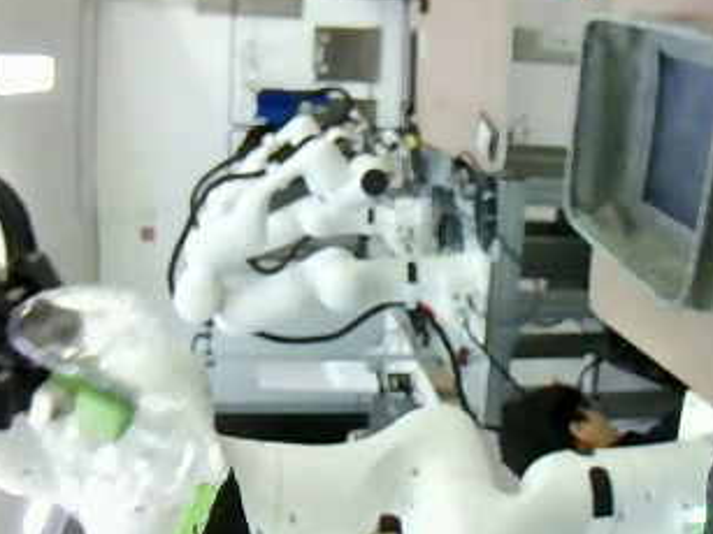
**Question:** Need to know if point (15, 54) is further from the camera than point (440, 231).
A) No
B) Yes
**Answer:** B

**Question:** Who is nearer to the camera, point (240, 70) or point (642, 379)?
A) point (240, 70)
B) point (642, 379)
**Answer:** B

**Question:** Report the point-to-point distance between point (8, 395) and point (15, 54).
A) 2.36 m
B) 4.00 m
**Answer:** B

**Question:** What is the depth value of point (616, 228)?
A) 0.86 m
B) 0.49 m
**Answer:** A

